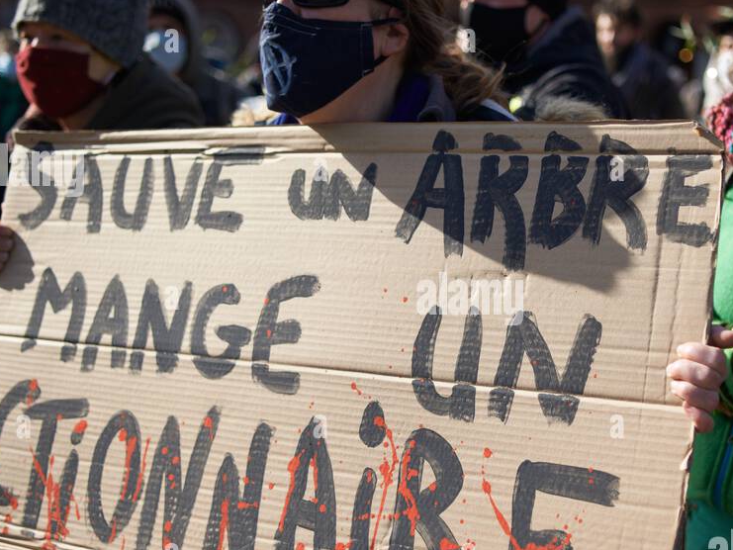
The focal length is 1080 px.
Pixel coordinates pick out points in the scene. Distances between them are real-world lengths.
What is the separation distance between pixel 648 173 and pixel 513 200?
23cm

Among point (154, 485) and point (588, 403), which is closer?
point (588, 403)

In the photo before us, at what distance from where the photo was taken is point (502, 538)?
1584 millimetres

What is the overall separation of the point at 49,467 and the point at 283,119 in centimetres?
80

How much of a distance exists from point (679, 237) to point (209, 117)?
3.48 metres

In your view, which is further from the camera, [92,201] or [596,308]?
[92,201]

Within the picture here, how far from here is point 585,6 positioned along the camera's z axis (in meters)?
39.7

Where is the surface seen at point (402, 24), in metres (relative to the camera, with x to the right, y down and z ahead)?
(0.07, -0.46, 2.03)

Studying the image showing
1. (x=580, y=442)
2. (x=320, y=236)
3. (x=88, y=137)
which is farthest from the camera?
(x=88, y=137)

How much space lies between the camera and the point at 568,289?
1653 millimetres

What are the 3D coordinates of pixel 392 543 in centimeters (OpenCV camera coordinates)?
(4, 42, 166)

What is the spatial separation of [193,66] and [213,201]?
268 cm

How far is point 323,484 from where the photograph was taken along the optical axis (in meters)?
1.73

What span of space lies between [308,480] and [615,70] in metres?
5.34

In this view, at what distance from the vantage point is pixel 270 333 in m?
1.87

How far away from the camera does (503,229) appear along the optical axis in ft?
5.71

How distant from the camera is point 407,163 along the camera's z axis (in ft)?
6.09

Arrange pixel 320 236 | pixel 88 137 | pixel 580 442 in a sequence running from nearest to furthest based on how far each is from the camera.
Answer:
1. pixel 580 442
2. pixel 320 236
3. pixel 88 137

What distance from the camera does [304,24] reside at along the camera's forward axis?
197 cm

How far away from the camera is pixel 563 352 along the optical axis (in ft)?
5.32

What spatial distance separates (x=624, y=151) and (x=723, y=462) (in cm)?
70

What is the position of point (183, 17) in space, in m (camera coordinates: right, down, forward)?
(-0.75, -1.06, 4.62)
